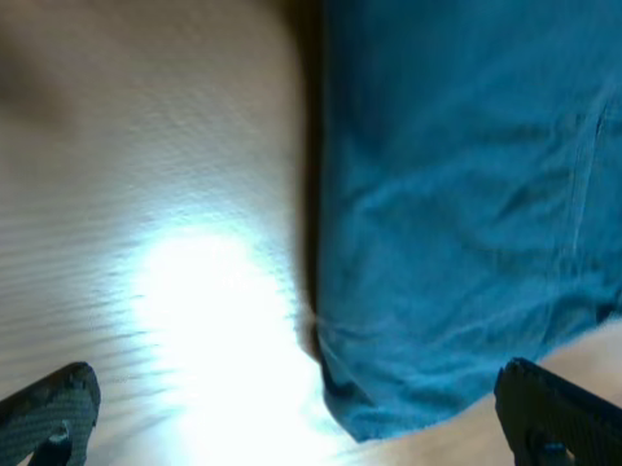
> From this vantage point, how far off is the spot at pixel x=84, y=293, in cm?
16.1
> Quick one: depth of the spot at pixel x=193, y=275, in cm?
17.6
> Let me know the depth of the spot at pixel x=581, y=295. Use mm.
253
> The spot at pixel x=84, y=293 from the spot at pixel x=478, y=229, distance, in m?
0.172
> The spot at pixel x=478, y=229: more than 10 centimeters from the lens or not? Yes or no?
yes
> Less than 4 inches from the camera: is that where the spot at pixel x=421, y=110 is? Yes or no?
no
